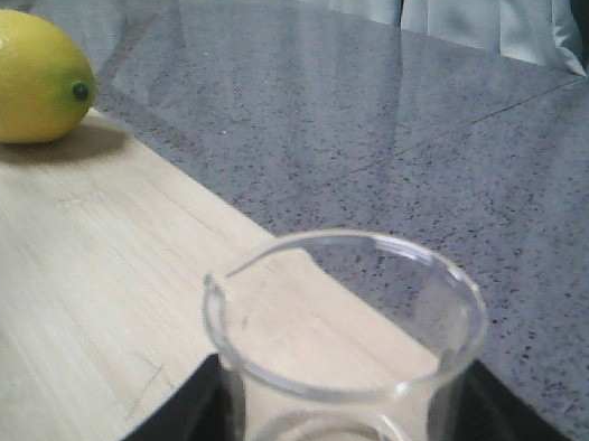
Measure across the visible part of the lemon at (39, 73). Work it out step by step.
Real size ~ 5.7 cm
Endpoints: (39, 17), (39, 141)
Apparent size = 141 - 17 = 124 px
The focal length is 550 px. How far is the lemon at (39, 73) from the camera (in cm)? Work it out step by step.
Distance from the camera = focal length * real size / apparent size = 550 * 5.7 / 124 = 25.3 cm
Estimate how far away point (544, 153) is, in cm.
32.6
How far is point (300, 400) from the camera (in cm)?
8.8
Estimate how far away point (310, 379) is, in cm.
13.3
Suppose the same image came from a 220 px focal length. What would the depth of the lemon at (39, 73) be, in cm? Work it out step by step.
Distance from the camera = focal length * real size / apparent size = 220 * 5.7 / 124 = 10.1 cm
